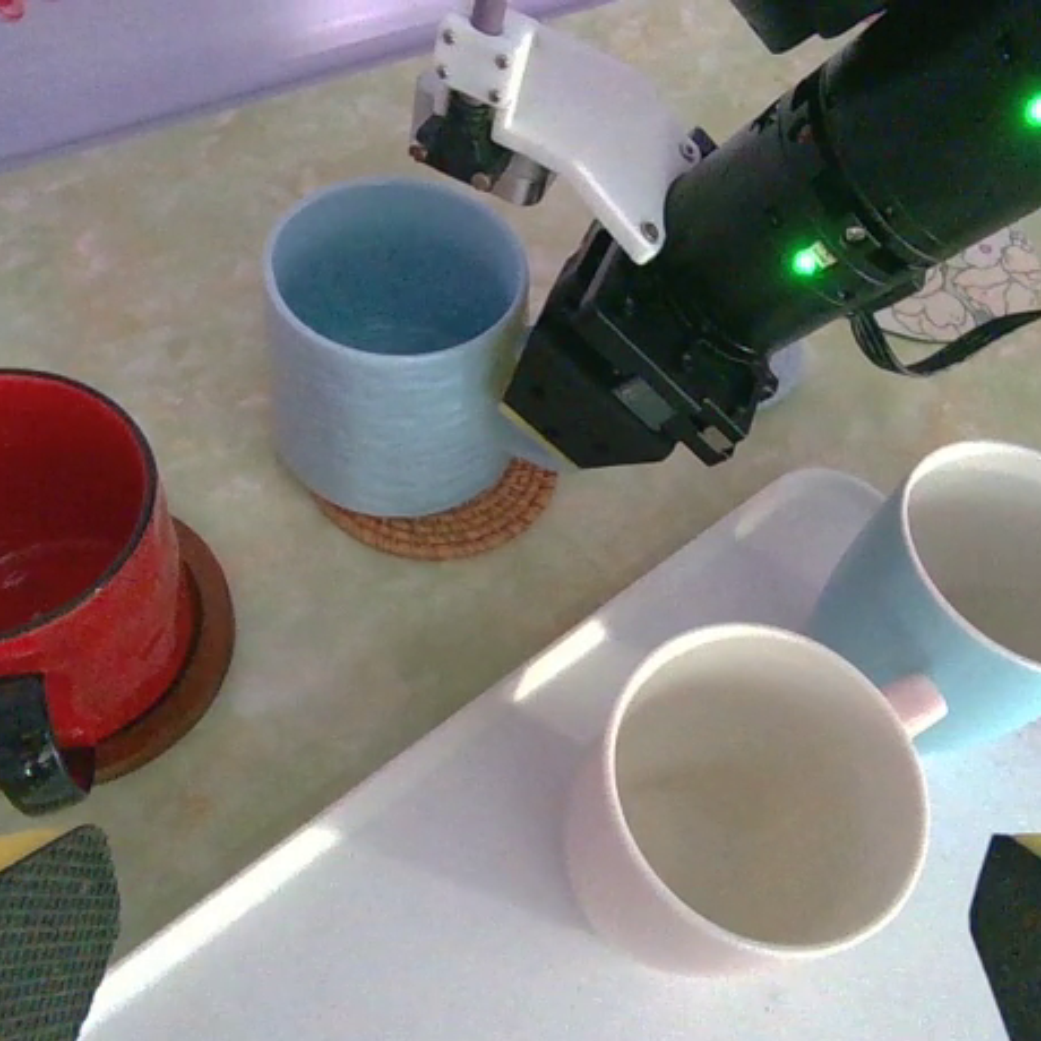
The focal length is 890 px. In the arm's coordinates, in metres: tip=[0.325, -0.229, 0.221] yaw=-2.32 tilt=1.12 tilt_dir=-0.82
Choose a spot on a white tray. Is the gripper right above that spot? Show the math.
White tray: at (406, 944)
Where the gripper would land: (437, 1029)
Error right in the picture ≈ -0.011 m
Error up in the picture ≈ 0.022 m
Picture right, in the arm's axes = (cos(yaw), sin(yaw)) = (cos(-2.32), sin(-2.32)) = (-0.681, -0.732)
Picture up, in the arm's axes = (-sin(yaw), cos(yaw)) = (0.732, -0.681)
Move = error right × picture right + error up × picture up = -0.011 × (-0.681, -0.732) + 0.022 × (0.732, -0.681) = (0.024, -0.007) m
New position = tip + move = (0.325, -0.229) + (0.024, -0.007) = (0.349, -0.236) m
Length of the move = √(0.024² + (-0.007)²) = 0.025 m
Lined up (within 0.02 m)? 0.025 ≥ 0.02, so no
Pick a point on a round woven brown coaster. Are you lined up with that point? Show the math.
Round woven brown coaster: at (492, 519)
Where the gripper would land: (437, 1029)
Error right in the picture ≈ 0.008 m
Error up in the picture ≈ 0.182 m
Picture right, in the arm's axes = (cos(yaw), sin(yaw)) = (cos(-2.32), sin(-2.32)) = (-0.681, -0.732)
Picture up, in the arm's axes = (-sin(yaw), cos(yaw)) = (0.732, -0.681)
Move = error right × picture right + error up × picture up = 0.008 × (-0.681, -0.732) + 0.182 × (0.732, -0.681) = (0.128, -0.130) m
New position = tip + move = (0.325, -0.229) + (0.128, -0.130) = (0.453, -0.359) m
Length of the move = √(0.128² + (-0.130)²) = 0.182 m
Lined up (within 0.02 m)? 0.182 ≥ 0.02, so no
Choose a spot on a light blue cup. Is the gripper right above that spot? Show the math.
Light blue cup: at (999, 578)
Where the gripper would land: (437, 1029)
Error right in the picture ≈ 0.182 m
Error up in the picture ≈ 0.138 m
Picture right, in the arm's axes = (cos(yaw), sin(yaw)) = (cos(-2.32), sin(-2.32)) = (-0.681, -0.732)
Picture up, in the arm's axes = (-sin(yaw), cos(yaw)) = (0.732, -0.681)
Move = error right × picture right + error up × picture up = 0.182 × (-0.681, -0.732) + 0.138 × (0.732, -0.681) = (-0.023, -0.227) m
New position = tip + move = (0.325, -0.229) + (-0.023, -0.227) = (0.302, -0.456) m
Length of the move = √((-0.023)² + (-0.227)²) = 0.228 m
Lined up (within 0.02 m)? 0.228 ≥ 0.02, so no
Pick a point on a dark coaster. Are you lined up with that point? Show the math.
Dark coaster: at (134, 745)
Where the gripper would land: (437, 1029)
Error right in the picture ≈ -0.103 m
Error up in the picture ≈ 0.076 m
Picture right, in the arm's axes = (cos(yaw), sin(yaw)) = (cos(-2.32), sin(-2.32)) = (-0.681, -0.732)
Picture up, in the arm's axes = (-sin(yaw), cos(yaw)) = (0.732, -0.681)
Move = error right × picture right + error up × picture up = -0.103 × (-0.681, -0.732) + 0.076 × (0.732, -0.681) = (0.126, 0.024) m
New position = tip + move = (0.325, -0.229) + (0.126, 0.024) = (0.451, -0.205) m
Length of the move = √(0.126² + 0.024²) = 0.128 m
Lined up (within 0.02 m)? 0.128 ≥ 0.02, so no
